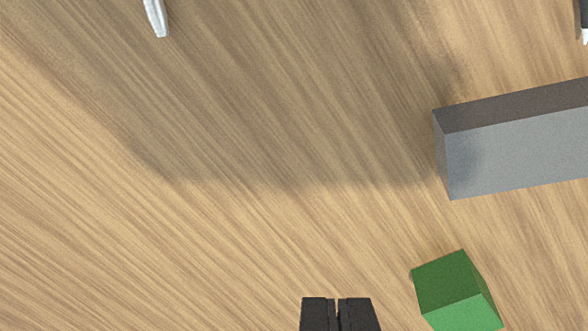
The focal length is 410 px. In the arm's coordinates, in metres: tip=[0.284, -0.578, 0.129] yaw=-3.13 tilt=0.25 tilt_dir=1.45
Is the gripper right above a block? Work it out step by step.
Block: at (513, 140)
Where the gripper would land: (328, 147)
Gap right in the image ≈ 0.068 m
Gap up in the image ≈ 0.018 m
Image right, in the arm's axes = (cos(yaw), sin(yaw)) = (cos(-3.13), sin(-3.13)) = (-1.000, -0.012)
Image up, in the arm's axes = (-sin(yaw), cos(yaw)) = (0.012, -1.000)
Move = gap right * image right + gap up * image up = 0.068 * (-1.000, -0.012) + 0.018 * (0.012, -1.000) = (-0.068, -0.019) m
New position = tip + move = (0.284, -0.578) + (-0.068, -0.019) = (0.216, -0.597) m
Length of the move = sqrt((-0.068)^2 + (-0.019)^2) = 0.071 m
Lined up (within 0.02 m)? 0.071 >= 0.02, so no
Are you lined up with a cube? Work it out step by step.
Cube: at (455, 295)
Where the gripper would land: (328, 147)
Gap right in the image ≈ 0.063 m
Gap up in the image ≈ -0.066 m
Image right, in the arm's axes = (cos(yaw), sin(yaw)) = (cos(-3.13), sin(-3.13)) = (-1.000, -0.012)
Image up, in the arm's axes = (-sin(yaw), cos(yaw)) = (0.012, -1.000)
Move = gap right * image right + gap up * image up = 0.063 * (-1.000, -0.012) + (-0.066) * (0.012, -1.000) = (-0.064, 0.065) m
New position = tip + move = (0.284, -0.578) + (-0.064, 0.065) = (0.220, -0.513) m
Length of the move = sqrt((-0.064)^2 + 0.065^2) = 0.091 m
Lined up (within 0.02 m)? 0.091 >= 0.02, so no
